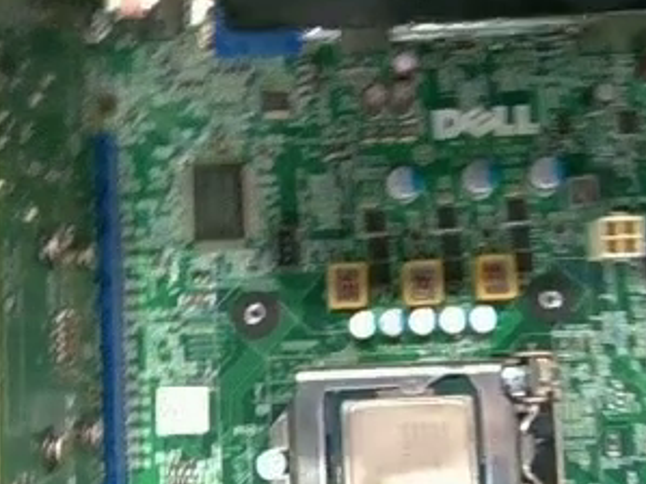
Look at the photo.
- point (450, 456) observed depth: 0.208 m
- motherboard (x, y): (331, 269)
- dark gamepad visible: no
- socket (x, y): (418, 459)
